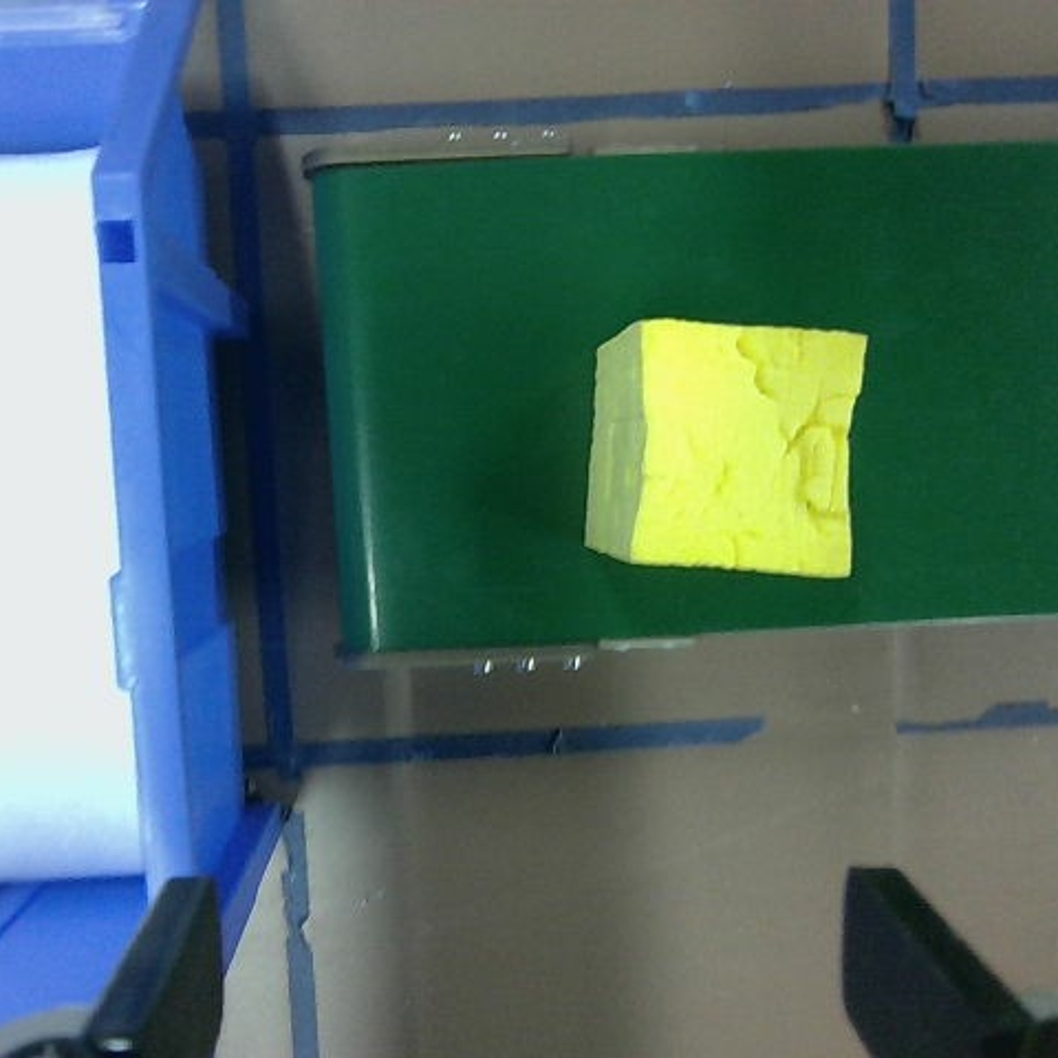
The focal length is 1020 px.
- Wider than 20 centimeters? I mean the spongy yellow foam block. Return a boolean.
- False
